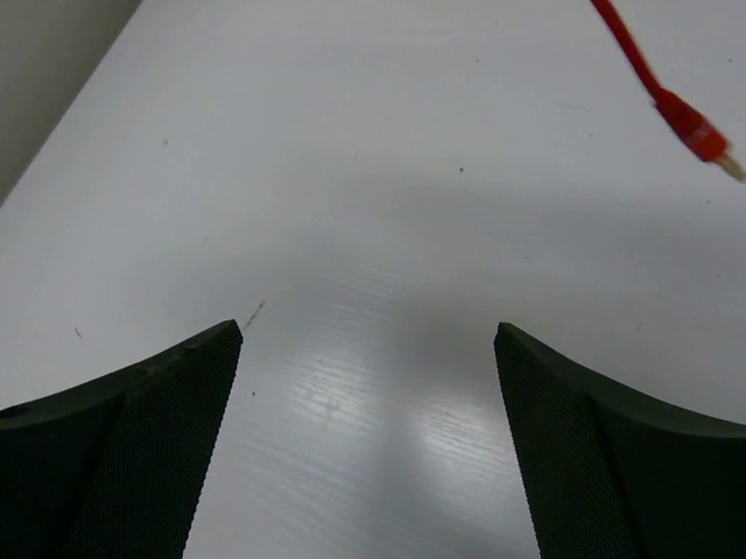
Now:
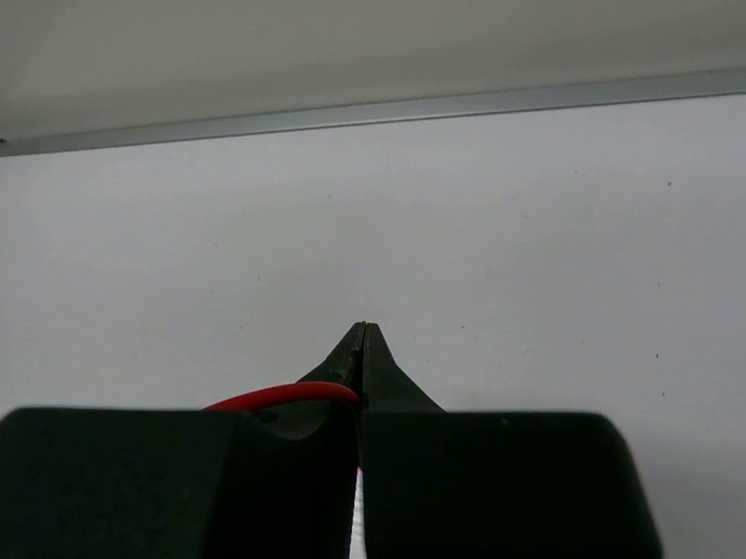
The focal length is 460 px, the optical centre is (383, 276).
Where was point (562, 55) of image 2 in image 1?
out of view
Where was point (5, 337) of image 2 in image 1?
[237, 68]
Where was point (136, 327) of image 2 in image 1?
[368, 60]
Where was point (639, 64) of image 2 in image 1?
out of view
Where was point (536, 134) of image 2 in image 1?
out of view
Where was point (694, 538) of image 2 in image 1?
out of view
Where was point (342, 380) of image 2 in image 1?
on the gripper
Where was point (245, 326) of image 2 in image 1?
[483, 60]
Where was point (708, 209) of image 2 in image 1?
out of view
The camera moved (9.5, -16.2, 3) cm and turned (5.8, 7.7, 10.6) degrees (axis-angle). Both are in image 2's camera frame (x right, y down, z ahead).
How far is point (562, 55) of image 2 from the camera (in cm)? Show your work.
Match in image 1: out of view, so can't triangulate
Estimated depth ≈ 33.0 cm
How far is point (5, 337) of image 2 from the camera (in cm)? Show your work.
Match in image 1: (237, 68)
Lens distortion: small
With the camera's turn undone = (237, 68) rotated by (-5.8, -7.7, -10.6) degrees = (140, 148)
Shift in y = 148 - 337 = -189 px
Pixels from centre = 148 - 276 = -128 px
Depth = (focal length * move down - pixels from centre * move ahead) / shift = (460 * (-16.2) - (-128) * 3) / (-189) = (-7452 - (-384)) / (-189) = -7068 / (-189) = 37.4 cm
